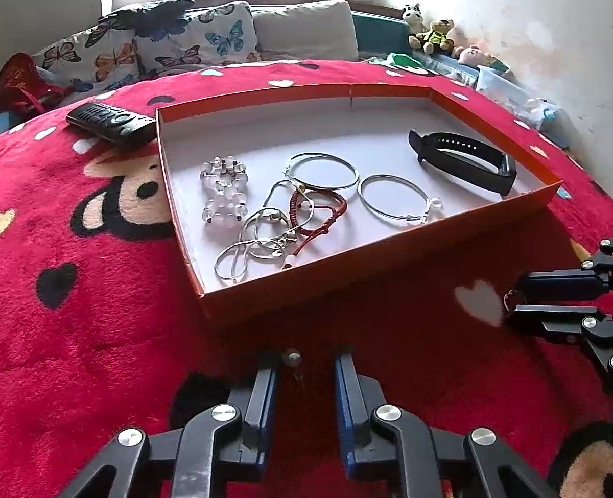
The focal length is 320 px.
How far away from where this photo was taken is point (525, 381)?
4.68 inches

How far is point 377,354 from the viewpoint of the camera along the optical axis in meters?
0.13

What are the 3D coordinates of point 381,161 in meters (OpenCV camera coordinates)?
(0.057, -0.068, 0.232)

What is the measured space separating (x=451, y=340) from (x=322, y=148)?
16.7 centimetres

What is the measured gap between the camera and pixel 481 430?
2.42 inches

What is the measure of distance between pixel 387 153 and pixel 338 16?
1.72 metres

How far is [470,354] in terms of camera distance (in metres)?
0.13

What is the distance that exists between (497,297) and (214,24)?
166.4cm

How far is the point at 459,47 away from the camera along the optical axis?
1.50m

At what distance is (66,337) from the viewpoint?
0.12m

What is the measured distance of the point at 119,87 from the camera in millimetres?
1172

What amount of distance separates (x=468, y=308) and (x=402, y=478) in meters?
0.12

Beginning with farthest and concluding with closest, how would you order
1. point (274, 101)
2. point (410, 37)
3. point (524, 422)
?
point (410, 37) → point (274, 101) → point (524, 422)

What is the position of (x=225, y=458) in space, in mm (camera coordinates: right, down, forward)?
(-20, 49, 60)

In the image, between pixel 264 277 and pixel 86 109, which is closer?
pixel 264 277

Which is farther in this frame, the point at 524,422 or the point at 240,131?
the point at 240,131

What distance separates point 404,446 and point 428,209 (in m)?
0.16

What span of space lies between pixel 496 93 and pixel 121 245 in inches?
70.07

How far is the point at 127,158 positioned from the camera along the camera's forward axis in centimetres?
22.4

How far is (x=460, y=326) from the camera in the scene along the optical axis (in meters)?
0.14

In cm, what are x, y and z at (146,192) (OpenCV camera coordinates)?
(-10.9, -4.0, 19.4)

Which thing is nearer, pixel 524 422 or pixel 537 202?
pixel 524 422

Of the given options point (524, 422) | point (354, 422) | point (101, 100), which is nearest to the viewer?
point (354, 422)
